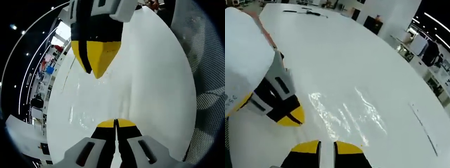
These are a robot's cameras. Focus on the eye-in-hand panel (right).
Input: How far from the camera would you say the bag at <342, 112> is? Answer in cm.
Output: about 26.2 centimeters
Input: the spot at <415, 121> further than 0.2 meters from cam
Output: yes
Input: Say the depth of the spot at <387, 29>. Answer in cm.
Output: about 198.2 centimeters
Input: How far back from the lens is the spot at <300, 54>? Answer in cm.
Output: about 35.9 centimeters
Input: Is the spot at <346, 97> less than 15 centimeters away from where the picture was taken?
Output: no
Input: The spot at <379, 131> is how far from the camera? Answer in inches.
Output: about 10.3 inches
